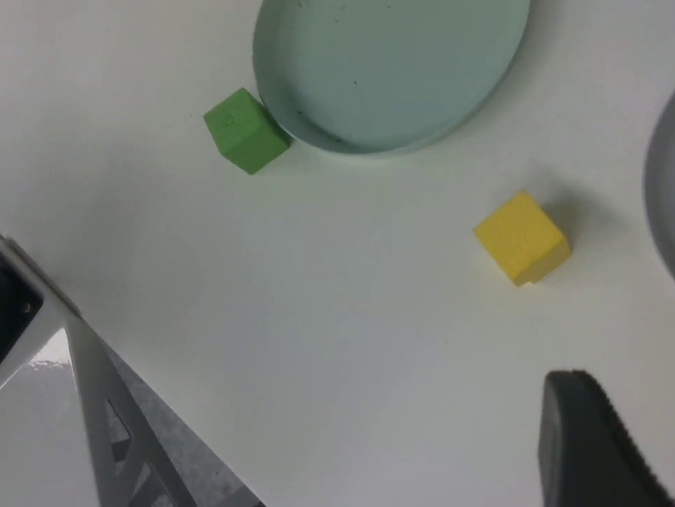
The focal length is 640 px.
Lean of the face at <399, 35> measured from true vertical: 89 deg
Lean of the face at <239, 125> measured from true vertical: 89 deg
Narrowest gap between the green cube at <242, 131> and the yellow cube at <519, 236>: 154 mm
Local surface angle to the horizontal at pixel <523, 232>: 2 deg
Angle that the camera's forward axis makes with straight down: 29 deg
